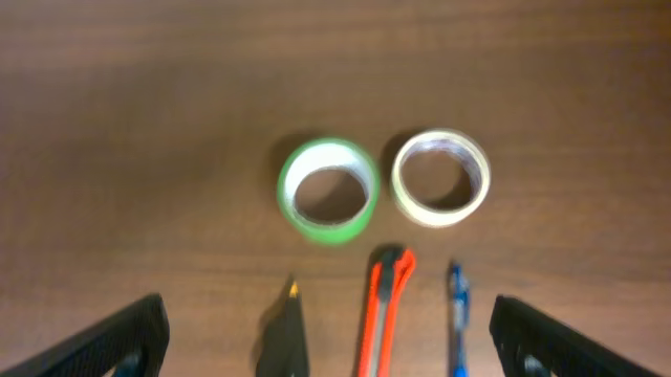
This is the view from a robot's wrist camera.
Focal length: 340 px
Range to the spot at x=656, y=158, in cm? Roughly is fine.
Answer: 35 cm
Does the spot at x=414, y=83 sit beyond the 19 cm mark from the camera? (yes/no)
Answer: yes
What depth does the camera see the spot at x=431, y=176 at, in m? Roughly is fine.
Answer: 0.35 m
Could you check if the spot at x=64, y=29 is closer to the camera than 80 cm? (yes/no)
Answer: yes
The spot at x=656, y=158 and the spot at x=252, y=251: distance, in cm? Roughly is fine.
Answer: 43 cm
